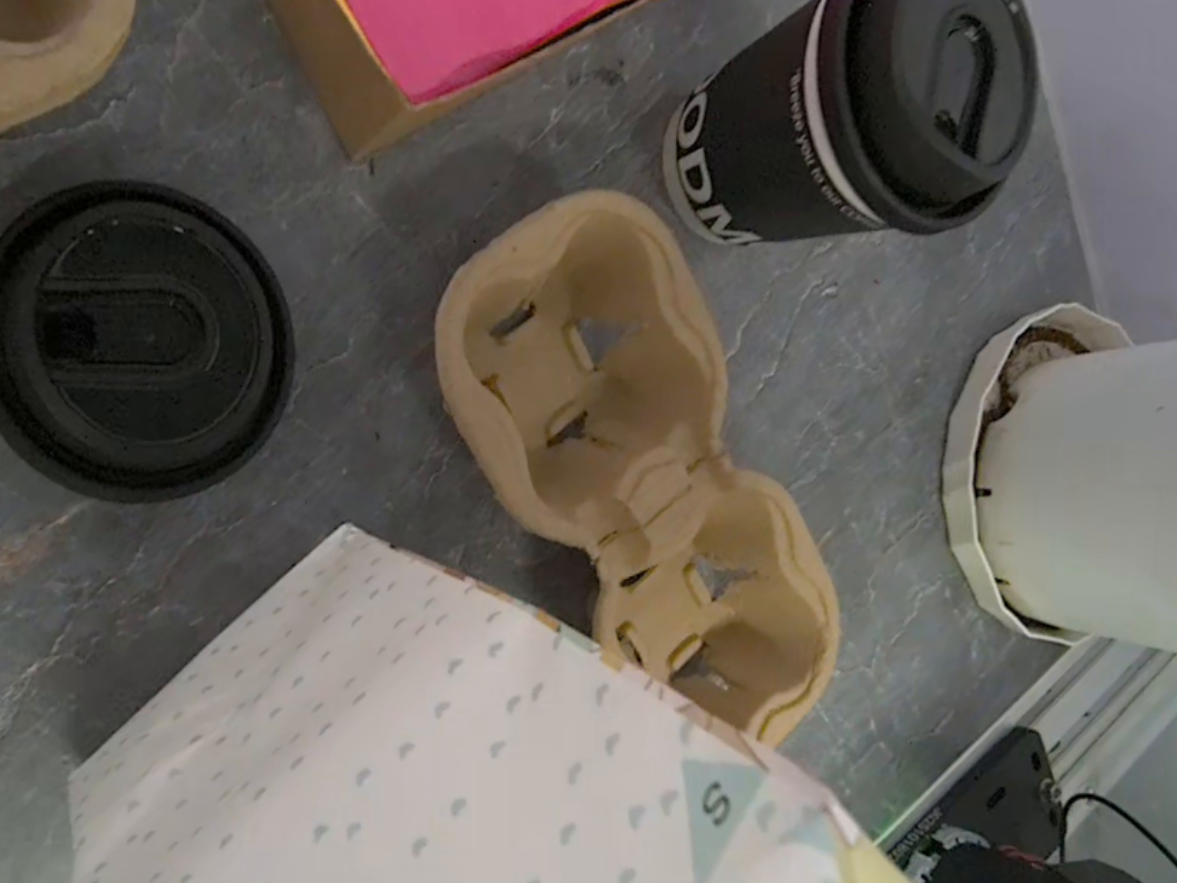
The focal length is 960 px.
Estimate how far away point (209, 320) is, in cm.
28.3
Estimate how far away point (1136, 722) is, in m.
0.563
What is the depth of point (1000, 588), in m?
0.483
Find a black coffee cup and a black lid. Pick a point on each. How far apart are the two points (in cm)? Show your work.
Black coffee cup: pixel (863, 117), depth ≈ 29.5 cm
Black lid: pixel (131, 314), depth ≈ 27.6 cm
Offset in the image plane ≈ 22.5 cm
Depth offset = 29.5 - 27.6 = 1.9 cm
Total distance = √(offset in the image plane² + depth offset²) = √(22.5² + 1.9²) = 22.6 cm
